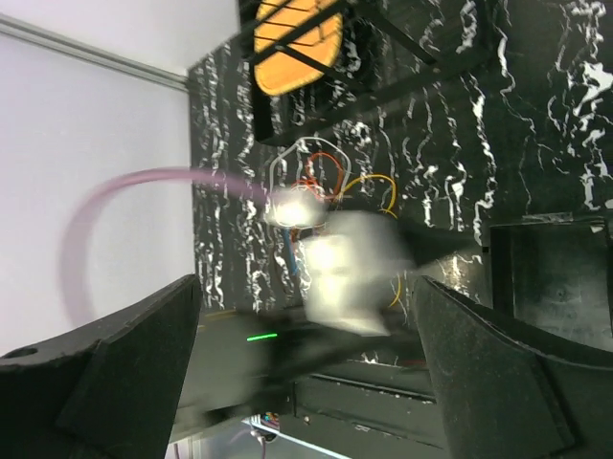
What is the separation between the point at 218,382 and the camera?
0.203 meters

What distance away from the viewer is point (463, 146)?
1.662 feet

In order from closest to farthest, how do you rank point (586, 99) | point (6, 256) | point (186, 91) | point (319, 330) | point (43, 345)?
point (43, 345)
point (319, 330)
point (586, 99)
point (6, 256)
point (186, 91)

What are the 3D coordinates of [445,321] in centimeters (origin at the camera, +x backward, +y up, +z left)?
(-11.3, -2.7, -4.1)

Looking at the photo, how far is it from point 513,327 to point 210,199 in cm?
88.0

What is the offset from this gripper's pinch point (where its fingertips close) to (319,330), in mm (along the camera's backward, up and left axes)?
(-109, -47, -8)

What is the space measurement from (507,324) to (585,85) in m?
0.457

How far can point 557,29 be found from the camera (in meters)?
0.435

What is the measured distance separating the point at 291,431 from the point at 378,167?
1.704 feet

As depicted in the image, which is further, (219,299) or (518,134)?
(219,299)

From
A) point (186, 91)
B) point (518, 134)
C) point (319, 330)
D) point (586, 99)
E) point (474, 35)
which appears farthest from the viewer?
point (186, 91)

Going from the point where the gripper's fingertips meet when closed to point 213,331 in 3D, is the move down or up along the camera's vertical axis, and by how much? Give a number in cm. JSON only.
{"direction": "down", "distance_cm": 3.5}

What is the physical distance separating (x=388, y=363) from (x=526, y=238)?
0.276m

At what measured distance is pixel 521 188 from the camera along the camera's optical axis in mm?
458

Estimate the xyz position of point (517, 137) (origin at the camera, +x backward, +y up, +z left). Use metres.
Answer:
(-0.462, 0.120, -0.258)

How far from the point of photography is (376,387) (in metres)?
0.597

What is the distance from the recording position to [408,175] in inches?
22.10

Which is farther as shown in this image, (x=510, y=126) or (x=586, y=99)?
(x=510, y=126)

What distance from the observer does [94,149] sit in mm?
863

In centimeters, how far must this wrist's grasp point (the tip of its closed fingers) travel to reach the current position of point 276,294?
61.5

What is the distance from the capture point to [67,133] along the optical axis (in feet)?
2.701

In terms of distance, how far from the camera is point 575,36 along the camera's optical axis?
42.3 centimetres

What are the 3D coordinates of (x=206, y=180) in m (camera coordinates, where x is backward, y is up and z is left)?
(-0.923, 0.132, 0.256)

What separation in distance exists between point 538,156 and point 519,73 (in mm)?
109

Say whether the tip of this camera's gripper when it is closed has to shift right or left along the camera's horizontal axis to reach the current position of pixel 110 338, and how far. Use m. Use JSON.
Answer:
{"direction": "left", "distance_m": 0.043}

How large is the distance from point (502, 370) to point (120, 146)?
1000 millimetres

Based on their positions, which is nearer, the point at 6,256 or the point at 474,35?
the point at 474,35
